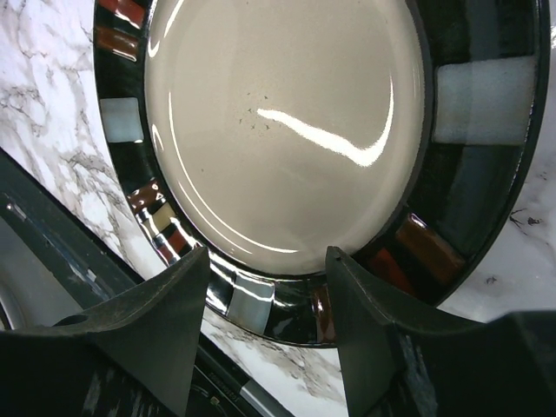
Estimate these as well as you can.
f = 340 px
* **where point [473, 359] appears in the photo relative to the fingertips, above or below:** below
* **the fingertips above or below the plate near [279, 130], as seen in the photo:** below
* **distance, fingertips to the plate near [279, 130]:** 5.8 cm
